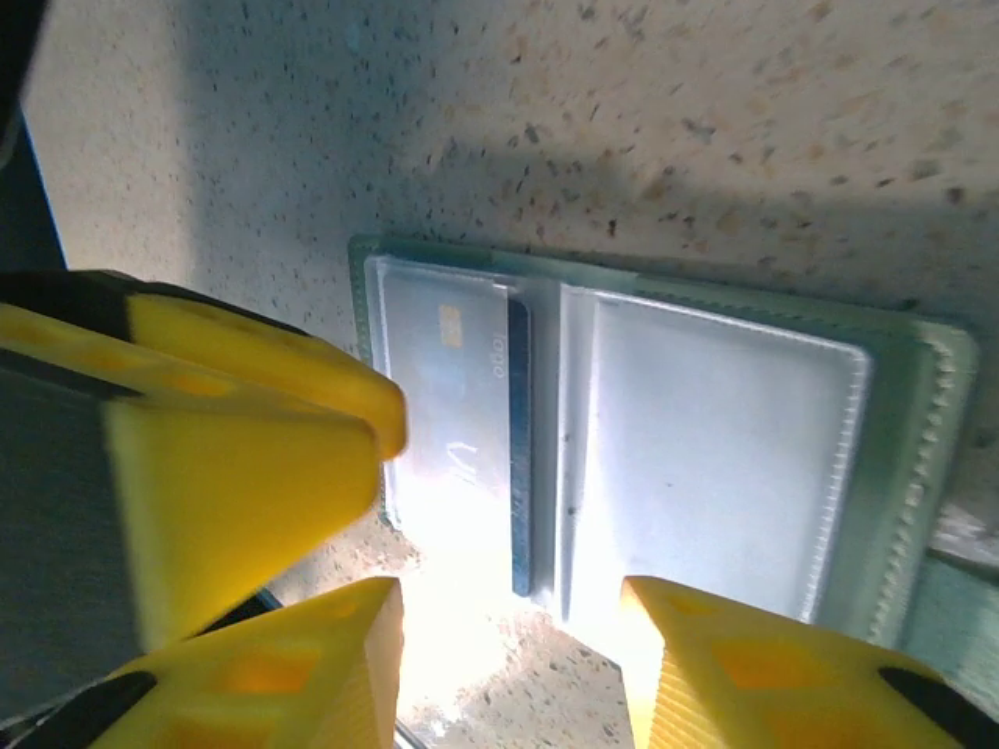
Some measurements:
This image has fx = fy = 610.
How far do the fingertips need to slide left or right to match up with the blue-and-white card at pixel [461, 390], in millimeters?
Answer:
Roughly 13 millimeters to the left for the blue-and-white card at pixel [461, 390].
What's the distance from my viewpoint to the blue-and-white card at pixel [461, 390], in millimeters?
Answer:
Around 166 millimeters.
